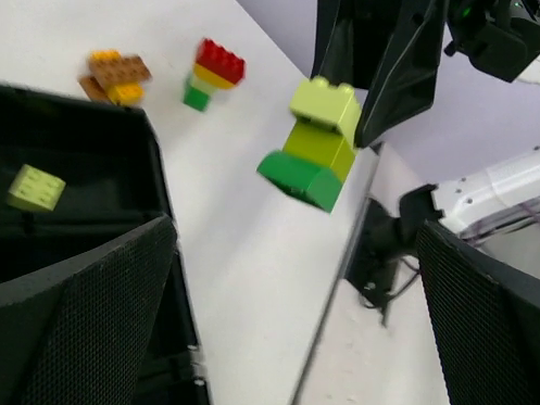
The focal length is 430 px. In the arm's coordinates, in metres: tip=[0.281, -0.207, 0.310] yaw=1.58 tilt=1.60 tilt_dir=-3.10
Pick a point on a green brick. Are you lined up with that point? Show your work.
Green brick: pixel (313, 184)
Going straight down, the gripper lands at: (38, 393)
Gap right in the image ≈ 0.033 m
Gap up in the image ≈ 0.057 m
Image right, in the arm's axes = (cos(yaw), sin(yaw)) = (cos(1.58), sin(1.58)) = (-0.009, 1.000)
Image up, in the arm's axes = (-sin(yaw), cos(yaw)) = (-1.000, -0.009)
Move = gap right × image right + gap up × image up = 0.033 × (-0.009, 1.000) + 0.057 × (-1.000, -0.009) = (-0.057, 0.032) m
New position = tip + move = (0.281, -0.207) + (-0.057, 0.032) = (0.224, -0.175) m
Length of the move = √((-0.057)² + 0.032²) = 0.065 m
Lined up (within 0.02 m)? 0.065 ≥ 0.02, so no
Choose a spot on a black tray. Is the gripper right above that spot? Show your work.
Black tray: pixel (100, 147)
Going straight down, the gripper lands at: (38, 393)
Gap right in the image ≈ -0.039 m (measured in the arm's xy plane; from this camera angle, the point appears right of the landing spot)
Gap up in the image ≈ 0.223 m
Image right, in the arm's axes = (cos(yaw), sin(yaw)) = (cos(1.58), sin(1.58)) = (-0.009, 1.000)
Image up, in the arm's axes = (-sin(yaw), cos(yaw)) = (-1.000, -0.009)
Move = gap right × image right + gap up × image up = -0.039 × (-0.009, 1.000) + 0.223 × (-1.000, -0.009) = (-0.223, -0.041) m
New position = tip + move = (0.281, -0.207) + (-0.223, -0.041) = (0.058, -0.248) m
Length of the move = √((-0.223)² + (-0.041)²) = 0.227 m
Lined up (within 0.02 m)? 0.227 ≥ 0.02, so no
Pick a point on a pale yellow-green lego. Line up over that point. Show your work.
Pale yellow-green lego: pixel (327, 105)
Going straight down, the gripper lands at: (38, 393)
Gap right in the image ≈ 0.022 m
Gap up in the image ≈ 0.090 m
Image right, in the arm's axes = (cos(yaw), sin(yaw)) = (cos(1.58), sin(1.58)) = (-0.009, 1.000)
Image up, in the arm's axes = (-sin(yaw), cos(yaw)) = (-1.000, -0.009)
Move = gap right × image right + gap up × image up = 0.022 × (-0.009, 1.000) + 0.090 × (-1.000, -0.009) = (-0.090, 0.021) m
New position = tip + move = (0.281, -0.207) + (-0.090, 0.021) = (0.191, -0.186) m
Length of the move = √((-0.090)² + 0.021²) = 0.092 m
Lined up already (within 0.02 m)? 0.092 ≥ 0.02, so no
